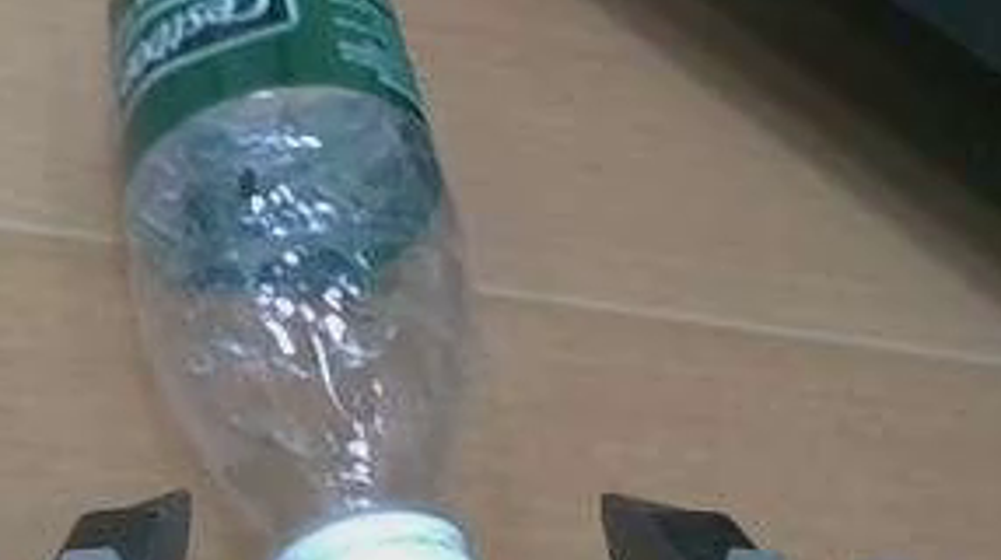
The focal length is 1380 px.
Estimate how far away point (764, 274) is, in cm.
33.7
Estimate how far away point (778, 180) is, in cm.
36.6
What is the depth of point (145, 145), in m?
0.245
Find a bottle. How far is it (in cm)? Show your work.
Pixel: (292, 229)
Edge pixels: (136, 282), (455, 236)
Apparent size = √((455 − 136)² + (282 − 236)²) = 322 px
Actual size ≈ 5.7 cm
Depth = focal length × actual size / apparent size = 1380 × 5.7 / 322 = 24.4 cm
